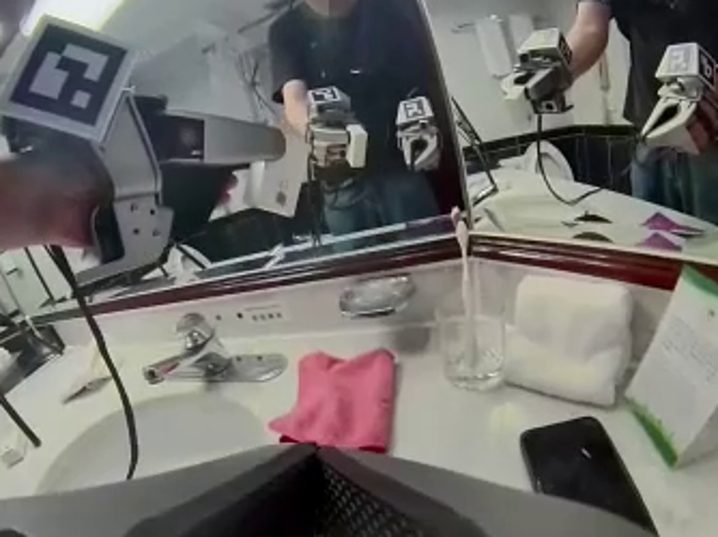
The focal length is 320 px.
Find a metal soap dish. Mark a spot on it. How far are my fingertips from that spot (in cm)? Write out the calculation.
Where the fingertips would meet: pixel (300, 432), depth ≈ 10.7 cm
Metal soap dish: pixel (372, 293), depth ≈ 45.5 cm
Ahead = object depth - fingertip depth = 45.5 - 10.7 = 34.8 cm
Right of the fingertips ≈ 8.1 cm
Down from the fingertips ≈ -3.5 cm
Straight-line distance = √(ahead² + right² + down²) = √(34.8² + 8.1² + (-3.5)²) = 35.9 cm
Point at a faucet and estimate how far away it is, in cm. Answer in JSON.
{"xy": [205, 359], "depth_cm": 51.1}
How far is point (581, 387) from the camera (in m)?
0.27
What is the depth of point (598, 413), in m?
0.25
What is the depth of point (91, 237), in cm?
18.3
